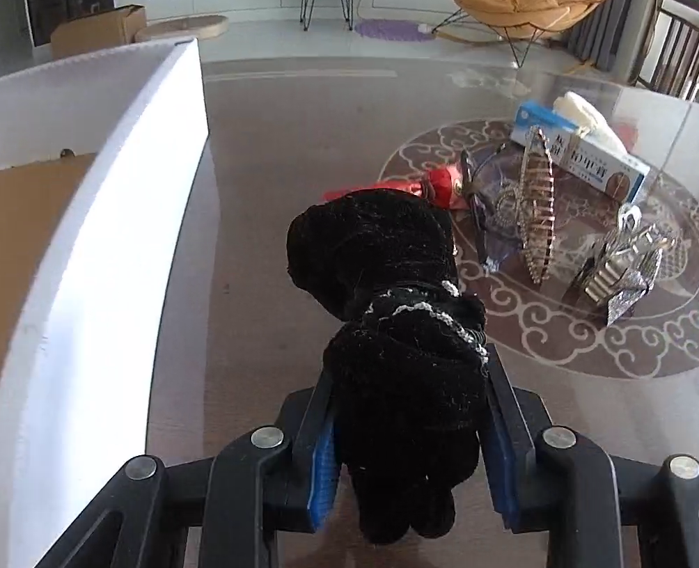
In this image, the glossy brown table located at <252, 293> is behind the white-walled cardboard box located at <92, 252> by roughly eleven centimetres.
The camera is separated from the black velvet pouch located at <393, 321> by ten centimetres.
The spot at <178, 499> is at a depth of seven centimetres.
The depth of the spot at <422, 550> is sixteen centimetres.
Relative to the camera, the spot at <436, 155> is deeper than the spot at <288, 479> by thirty centimetres.
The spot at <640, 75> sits one hundred ninety centimetres from the camera.
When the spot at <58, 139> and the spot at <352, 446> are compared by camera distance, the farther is the spot at <58, 139>.
